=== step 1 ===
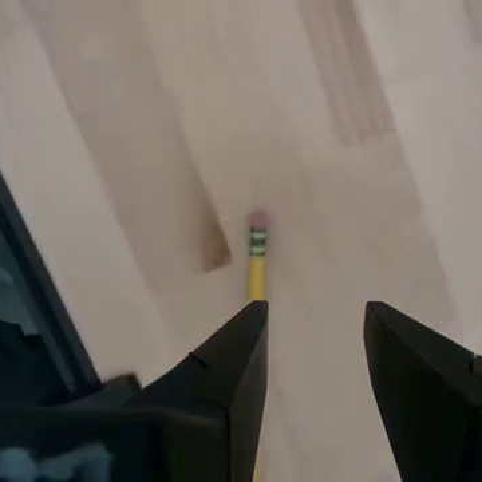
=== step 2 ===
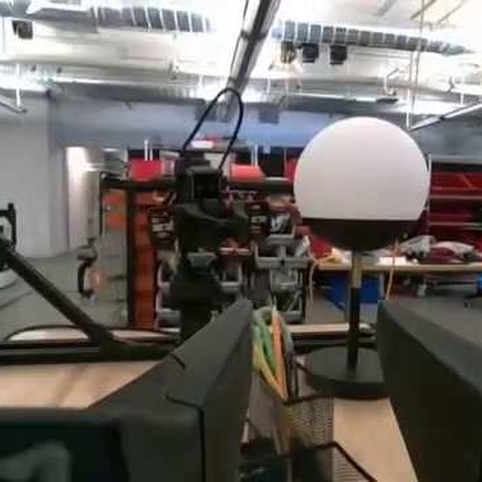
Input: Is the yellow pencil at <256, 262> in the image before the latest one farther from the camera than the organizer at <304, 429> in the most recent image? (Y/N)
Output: N
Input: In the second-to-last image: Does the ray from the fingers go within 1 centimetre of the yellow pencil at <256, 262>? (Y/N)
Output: N
